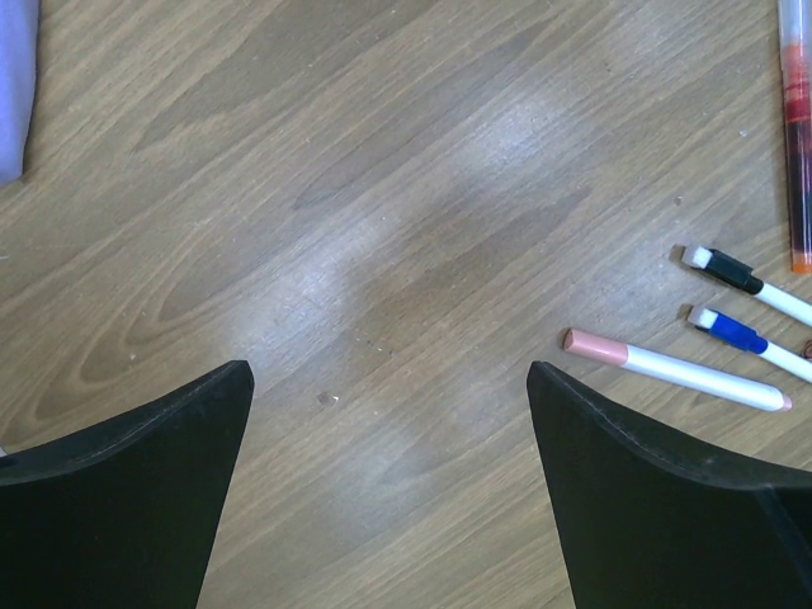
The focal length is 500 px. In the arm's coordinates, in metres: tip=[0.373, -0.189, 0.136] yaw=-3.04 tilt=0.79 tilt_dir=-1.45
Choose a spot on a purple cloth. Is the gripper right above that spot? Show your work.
Purple cloth: at (27, 24)
Going straight down, the gripper lands at: (400, 327)
Gap right in the picture: about -0.179 m
Gap up in the picture: about 0.149 m
Picture right, in the arm's axes = (cos(yaw), sin(yaw)) = (cos(-3.04), sin(-3.04)) = (-0.995, -0.101)
Picture up, in the arm's axes = (-sin(yaw), cos(yaw)) = (0.101, -0.995)
Move = gap right * picture right + gap up * picture up = -0.179 * (-0.995, -0.101) + 0.149 * (0.101, -0.995) = (0.193, -0.130) m
Goal = tip + move = (0.373, -0.189) + (0.193, -0.130) = (0.566, -0.319) m
Length of the move = sqrt(0.193^2 + (-0.130)^2) = 0.233 m
Lined up (within 0.02 m)? 0.233 >= 0.02, so no
